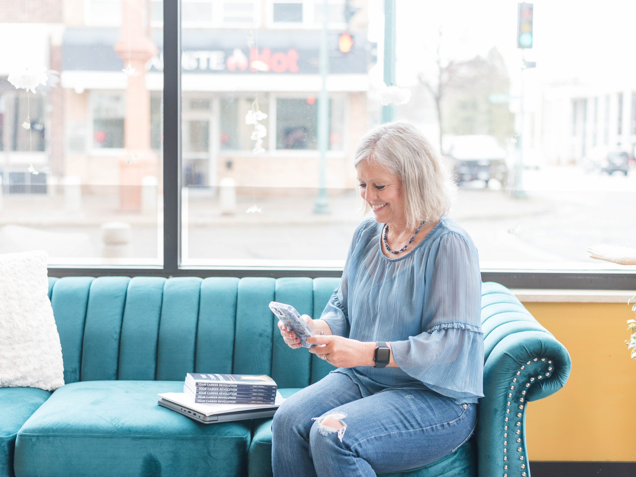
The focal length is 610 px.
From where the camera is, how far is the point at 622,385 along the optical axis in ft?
8.90

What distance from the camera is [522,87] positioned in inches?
115

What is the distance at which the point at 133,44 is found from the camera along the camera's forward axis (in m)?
2.91

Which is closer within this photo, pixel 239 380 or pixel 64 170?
pixel 239 380

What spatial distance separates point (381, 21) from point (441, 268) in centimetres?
161

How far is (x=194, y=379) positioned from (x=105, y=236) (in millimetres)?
1239

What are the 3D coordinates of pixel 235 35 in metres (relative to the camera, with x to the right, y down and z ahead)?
(-0.40, -0.98, 2.94)

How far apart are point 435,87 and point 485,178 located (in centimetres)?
50

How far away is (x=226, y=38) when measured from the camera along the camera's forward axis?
115 inches

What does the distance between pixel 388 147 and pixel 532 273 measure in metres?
1.35

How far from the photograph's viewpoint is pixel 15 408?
2135 mm

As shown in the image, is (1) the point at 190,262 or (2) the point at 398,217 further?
(1) the point at 190,262

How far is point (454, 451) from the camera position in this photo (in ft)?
6.21

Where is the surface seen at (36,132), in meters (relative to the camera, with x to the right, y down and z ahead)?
(-1.37, -0.51, 2.92)

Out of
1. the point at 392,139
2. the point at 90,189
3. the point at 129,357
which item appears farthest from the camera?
the point at 90,189

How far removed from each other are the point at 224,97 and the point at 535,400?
193cm

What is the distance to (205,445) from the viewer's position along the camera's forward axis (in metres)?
1.99

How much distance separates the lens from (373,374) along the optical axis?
1.93m

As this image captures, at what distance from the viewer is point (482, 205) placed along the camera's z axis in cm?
299

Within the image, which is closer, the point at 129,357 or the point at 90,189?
the point at 129,357

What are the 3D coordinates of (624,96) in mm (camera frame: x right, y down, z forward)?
(1467, -678, 2910)

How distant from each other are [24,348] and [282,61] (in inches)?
67.7

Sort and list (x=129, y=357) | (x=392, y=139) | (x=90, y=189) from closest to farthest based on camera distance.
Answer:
(x=392, y=139)
(x=129, y=357)
(x=90, y=189)
